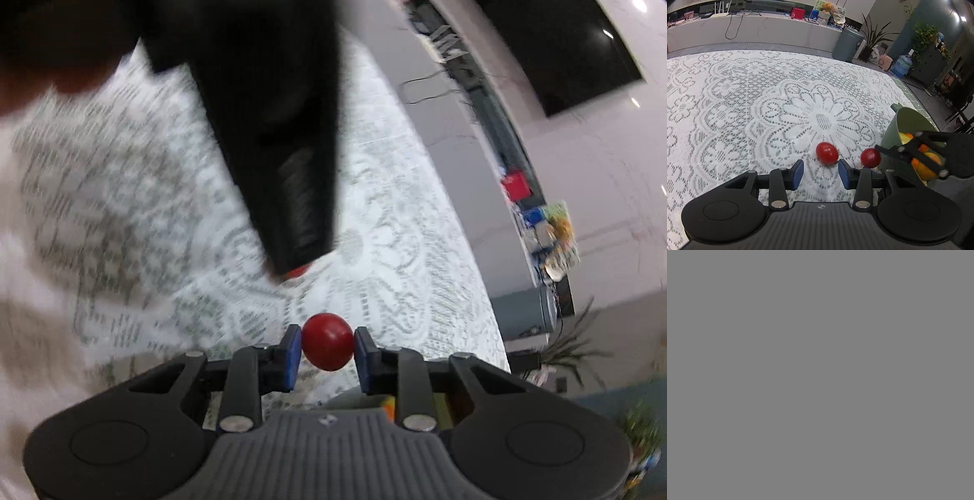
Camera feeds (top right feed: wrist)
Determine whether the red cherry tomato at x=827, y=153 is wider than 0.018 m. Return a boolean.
true
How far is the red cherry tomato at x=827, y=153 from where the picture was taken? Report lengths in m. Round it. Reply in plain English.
The estimated depth of the red cherry tomato at x=827, y=153 from the camera is 0.19 m.
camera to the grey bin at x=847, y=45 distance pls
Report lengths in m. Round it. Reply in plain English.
The distance from the camera to the grey bin at x=847, y=45 comes out to 1.36 m.
